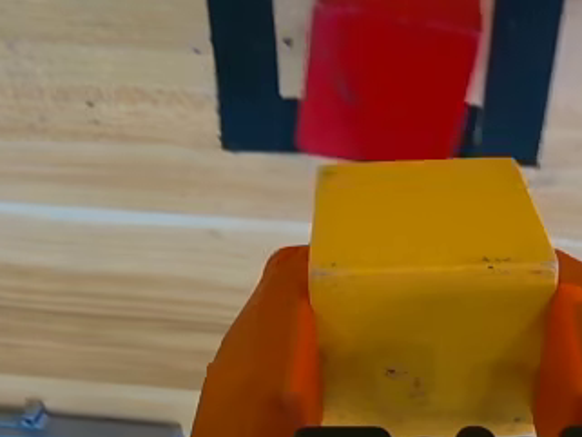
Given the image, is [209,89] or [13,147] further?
[13,147]

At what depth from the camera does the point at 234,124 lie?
23.3 centimetres

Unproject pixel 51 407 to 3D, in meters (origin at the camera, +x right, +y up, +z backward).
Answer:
(-0.106, -0.085, -0.336)

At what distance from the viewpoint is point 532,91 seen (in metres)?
0.205

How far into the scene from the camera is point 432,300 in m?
0.119

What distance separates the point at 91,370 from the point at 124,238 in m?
0.078

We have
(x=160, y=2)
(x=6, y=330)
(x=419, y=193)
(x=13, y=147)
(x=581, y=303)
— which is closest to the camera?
(x=581, y=303)

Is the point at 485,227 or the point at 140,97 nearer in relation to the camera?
the point at 485,227

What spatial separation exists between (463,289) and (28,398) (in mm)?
271

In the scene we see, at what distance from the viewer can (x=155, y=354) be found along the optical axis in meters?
0.303

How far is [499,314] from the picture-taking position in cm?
11.9

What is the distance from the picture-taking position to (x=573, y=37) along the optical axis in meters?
0.193

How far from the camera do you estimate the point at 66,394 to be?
12.93 inches

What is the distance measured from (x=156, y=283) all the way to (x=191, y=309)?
17mm

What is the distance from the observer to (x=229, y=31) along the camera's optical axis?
21.5 cm

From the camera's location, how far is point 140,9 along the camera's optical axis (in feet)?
0.712

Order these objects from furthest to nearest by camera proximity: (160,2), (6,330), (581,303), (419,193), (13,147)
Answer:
(6,330)
(13,147)
(160,2)
(419,193)
(581,303)

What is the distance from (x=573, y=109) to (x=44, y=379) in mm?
248

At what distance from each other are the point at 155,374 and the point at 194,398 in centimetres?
2.0

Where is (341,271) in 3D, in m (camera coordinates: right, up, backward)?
(0.009, -0.009, -0.119)

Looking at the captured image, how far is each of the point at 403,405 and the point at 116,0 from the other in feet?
0.484

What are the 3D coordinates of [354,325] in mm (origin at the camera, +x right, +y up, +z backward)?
(11, -19, -124)

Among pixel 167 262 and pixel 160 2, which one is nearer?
pixel 160 2
